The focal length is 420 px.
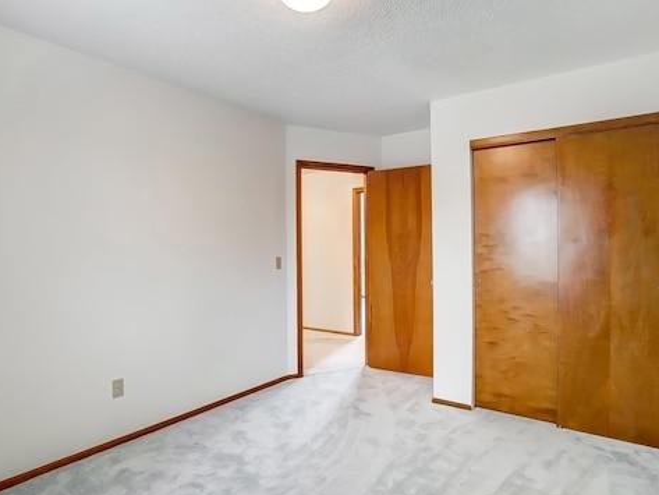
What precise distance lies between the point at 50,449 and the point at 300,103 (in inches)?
112

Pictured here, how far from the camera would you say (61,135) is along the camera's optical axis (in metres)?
2.39

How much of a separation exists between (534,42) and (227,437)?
3.01 meters

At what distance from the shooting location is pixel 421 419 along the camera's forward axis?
2.97m

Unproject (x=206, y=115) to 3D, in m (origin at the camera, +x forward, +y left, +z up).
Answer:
(3.23, 0.95, 1.02)

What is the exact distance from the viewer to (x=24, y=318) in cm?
223

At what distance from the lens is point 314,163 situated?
4137mm

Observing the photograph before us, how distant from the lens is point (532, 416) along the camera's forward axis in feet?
9.67

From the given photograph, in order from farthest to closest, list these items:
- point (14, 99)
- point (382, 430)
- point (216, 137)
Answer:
point (216, 137) → point (382, 430) → point (14, 99)

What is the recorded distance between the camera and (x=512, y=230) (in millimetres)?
3027

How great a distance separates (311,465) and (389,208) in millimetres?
2518

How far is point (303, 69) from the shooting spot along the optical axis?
8.81 ft

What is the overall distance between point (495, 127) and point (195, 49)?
2096 mm

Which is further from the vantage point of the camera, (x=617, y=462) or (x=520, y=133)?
(x=520, y=133)

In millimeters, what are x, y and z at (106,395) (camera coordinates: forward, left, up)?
(2592, 1392, -923)

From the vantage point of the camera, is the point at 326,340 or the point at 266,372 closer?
the point at 266,372

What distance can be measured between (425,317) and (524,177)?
1.60 metres

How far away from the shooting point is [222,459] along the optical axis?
94.8 inches

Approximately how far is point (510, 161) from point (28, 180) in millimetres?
3044

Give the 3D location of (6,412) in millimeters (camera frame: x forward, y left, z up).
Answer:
(2153, 1680, -855)

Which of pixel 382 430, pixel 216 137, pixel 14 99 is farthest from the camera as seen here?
pixel 216 137

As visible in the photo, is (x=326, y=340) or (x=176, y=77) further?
(x=326, y=340)

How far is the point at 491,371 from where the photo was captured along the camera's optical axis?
3.12 m
